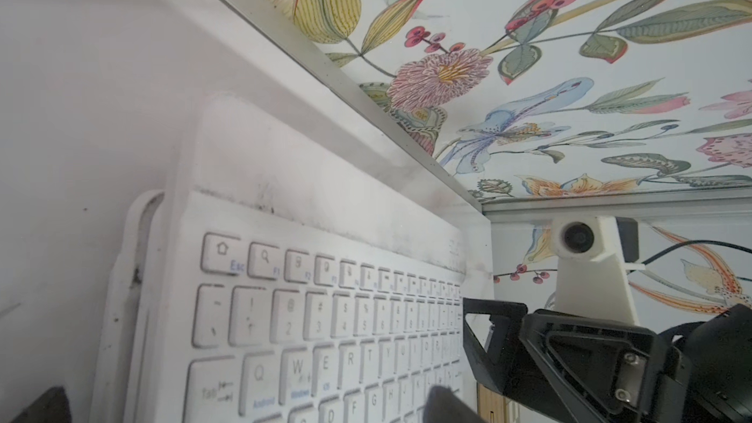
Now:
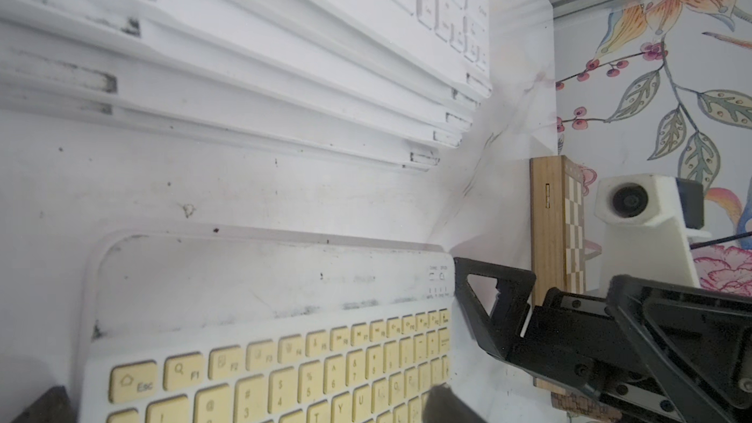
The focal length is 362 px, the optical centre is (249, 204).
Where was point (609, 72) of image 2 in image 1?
[534, 279]
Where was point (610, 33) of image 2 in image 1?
[534, 245]
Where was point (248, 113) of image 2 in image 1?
out of view
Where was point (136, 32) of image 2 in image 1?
out of view
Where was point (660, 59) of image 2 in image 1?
hidden
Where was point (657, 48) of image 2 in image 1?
hidden
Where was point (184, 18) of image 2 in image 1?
out of view
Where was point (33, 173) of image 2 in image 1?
out of view
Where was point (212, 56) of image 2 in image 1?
out of view
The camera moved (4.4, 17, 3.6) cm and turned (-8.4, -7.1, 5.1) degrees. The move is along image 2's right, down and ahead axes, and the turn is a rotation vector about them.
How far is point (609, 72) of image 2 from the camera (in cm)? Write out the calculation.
In image 1: (534, 279)
Lens distortion: small, but non-square pixels can throw off triangulation
Estimated depth ≈ 53.5 cm
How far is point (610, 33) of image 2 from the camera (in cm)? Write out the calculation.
In image 1: (534, 245)
Lens distortion: small, but non-square pixels can throw off triangulation
Estimated depth ≈ 53.5 cm
